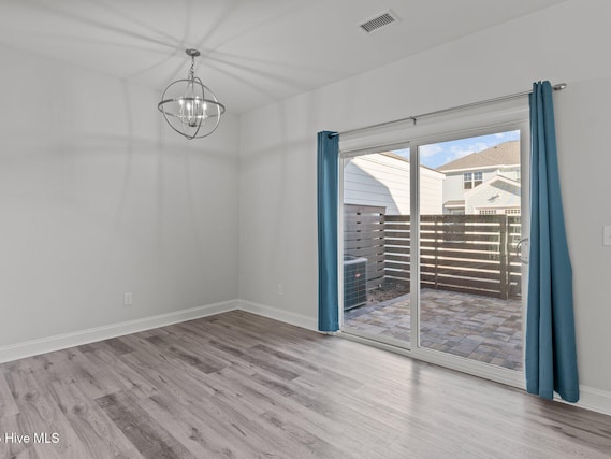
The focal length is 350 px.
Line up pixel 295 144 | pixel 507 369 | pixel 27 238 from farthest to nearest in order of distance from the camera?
pixel 295 144
pixel 27 238
pixel 507 369

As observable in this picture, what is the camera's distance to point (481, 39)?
2783 millimetres

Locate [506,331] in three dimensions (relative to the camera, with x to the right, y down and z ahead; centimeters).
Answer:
(162, 82, 281)

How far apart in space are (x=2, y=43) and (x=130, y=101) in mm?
1110

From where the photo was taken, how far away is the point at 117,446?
1.92m

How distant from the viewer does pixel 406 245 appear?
11.0ft

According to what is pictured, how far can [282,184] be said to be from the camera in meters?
4.38

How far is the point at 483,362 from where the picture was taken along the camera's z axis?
9.19ft

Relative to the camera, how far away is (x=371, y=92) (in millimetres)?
3505

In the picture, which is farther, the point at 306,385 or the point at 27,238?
the point at 27,238

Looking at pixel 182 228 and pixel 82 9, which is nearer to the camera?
pixel 82 9

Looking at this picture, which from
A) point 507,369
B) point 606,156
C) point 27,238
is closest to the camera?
point 606,156

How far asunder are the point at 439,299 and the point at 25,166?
156 inches

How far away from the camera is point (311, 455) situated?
185 centimetres

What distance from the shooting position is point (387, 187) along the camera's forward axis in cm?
355

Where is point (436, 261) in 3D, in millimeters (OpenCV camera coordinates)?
(1192, 293, 3168)

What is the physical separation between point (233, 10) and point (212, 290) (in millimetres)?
3290

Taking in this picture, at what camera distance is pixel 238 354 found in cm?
328

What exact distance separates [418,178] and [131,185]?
3.07m

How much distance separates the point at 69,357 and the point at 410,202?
345 centimetres

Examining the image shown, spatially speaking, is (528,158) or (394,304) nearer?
(528,158)

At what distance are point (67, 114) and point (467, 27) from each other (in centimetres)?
372

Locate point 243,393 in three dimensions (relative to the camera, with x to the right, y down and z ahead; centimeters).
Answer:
(-45, 119, 252)
